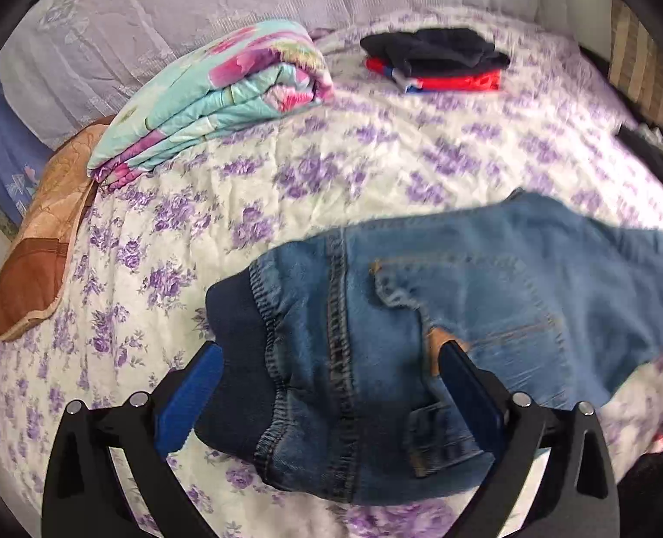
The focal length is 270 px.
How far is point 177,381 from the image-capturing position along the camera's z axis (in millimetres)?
75

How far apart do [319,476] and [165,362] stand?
0.472 feet

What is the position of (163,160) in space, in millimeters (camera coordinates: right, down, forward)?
(-274, -177, 344)

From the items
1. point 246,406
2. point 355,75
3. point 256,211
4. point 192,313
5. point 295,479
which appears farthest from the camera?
point 355,75

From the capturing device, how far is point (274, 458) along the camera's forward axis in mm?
96

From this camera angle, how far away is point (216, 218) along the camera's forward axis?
239 millimetres

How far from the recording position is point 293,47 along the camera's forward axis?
0.276 meters

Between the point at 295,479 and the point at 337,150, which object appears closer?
the point at 295,479

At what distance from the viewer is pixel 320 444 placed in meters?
0.102

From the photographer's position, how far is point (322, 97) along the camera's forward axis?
33.2 centimetres

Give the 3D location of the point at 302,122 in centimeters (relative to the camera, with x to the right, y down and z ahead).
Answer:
(-3.7, -19.0, 30.7)

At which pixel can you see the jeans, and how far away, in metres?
(485, 297), 0.134 metres

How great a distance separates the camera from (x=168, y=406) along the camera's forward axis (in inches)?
2.41

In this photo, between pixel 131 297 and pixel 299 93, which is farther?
pixel 299 93

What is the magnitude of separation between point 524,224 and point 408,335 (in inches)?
5.23

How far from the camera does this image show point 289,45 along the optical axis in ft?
0.917

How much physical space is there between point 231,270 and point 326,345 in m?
0.120

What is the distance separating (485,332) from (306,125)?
0.302 m
